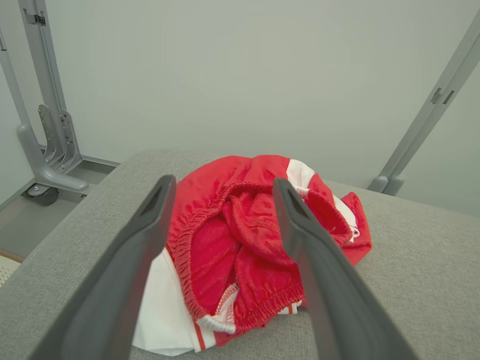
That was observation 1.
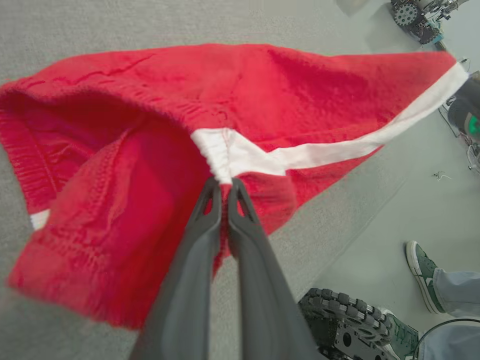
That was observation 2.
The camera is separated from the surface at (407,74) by 19.1 centimeters.
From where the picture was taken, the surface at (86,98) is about 12.5 centimeters away.
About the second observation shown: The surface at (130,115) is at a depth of 13.3 centimeters.
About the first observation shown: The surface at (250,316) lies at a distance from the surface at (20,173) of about 72.7 centimeters.
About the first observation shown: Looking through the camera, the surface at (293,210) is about 8.6 centimeters away.
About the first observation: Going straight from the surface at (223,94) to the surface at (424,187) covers 61.8 centimeters.
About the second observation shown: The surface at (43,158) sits 13.6 centimeters from the camera.
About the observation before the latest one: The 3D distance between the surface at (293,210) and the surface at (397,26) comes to 59.7 centimeters.
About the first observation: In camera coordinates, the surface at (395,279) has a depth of 27.1 centimeters.
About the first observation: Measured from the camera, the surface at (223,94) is 59.1 centimeters away.
